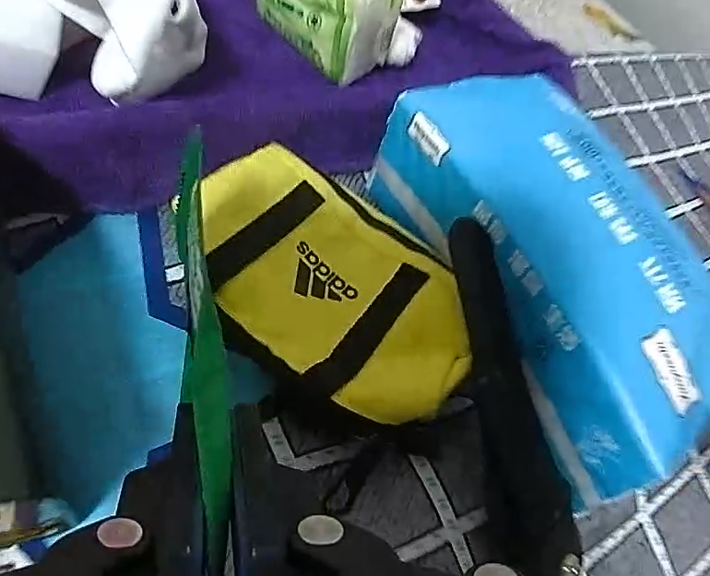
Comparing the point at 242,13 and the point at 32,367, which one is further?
the point at 242,13

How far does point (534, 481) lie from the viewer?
6.35 inches

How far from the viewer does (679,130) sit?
1.198ft

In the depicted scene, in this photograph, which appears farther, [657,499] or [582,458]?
[657,499]

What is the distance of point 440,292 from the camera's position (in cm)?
18.7

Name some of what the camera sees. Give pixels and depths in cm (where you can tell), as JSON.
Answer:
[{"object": "white plush toy", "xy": [129, 24], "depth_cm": 16.7}, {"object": "small green tissue pack", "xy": [314, 14], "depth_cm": 24.2}, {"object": "flat green packet", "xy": [195, 226]}, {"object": "purple towel", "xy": [297, 96], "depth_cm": 20.6}, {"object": "blue tissue pack", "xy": [573, 264], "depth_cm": 17.1}]

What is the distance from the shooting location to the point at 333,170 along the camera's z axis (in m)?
0.230

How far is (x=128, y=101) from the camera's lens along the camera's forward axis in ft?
0.629

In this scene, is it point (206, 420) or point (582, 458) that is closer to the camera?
point (206, 420)

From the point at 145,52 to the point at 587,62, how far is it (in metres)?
0.308

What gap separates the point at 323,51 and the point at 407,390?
6.61 inches

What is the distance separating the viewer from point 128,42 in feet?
0.552

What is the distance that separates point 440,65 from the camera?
299 mm

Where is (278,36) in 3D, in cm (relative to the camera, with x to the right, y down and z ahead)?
(-3.5, -13.2, 27.5)

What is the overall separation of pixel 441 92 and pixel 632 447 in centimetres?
13.6

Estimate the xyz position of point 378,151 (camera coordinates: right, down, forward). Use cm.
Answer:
(1.1, -5.6, 23.2)

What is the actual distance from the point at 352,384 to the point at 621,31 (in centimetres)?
48.1

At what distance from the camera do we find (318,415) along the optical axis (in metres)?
0.177
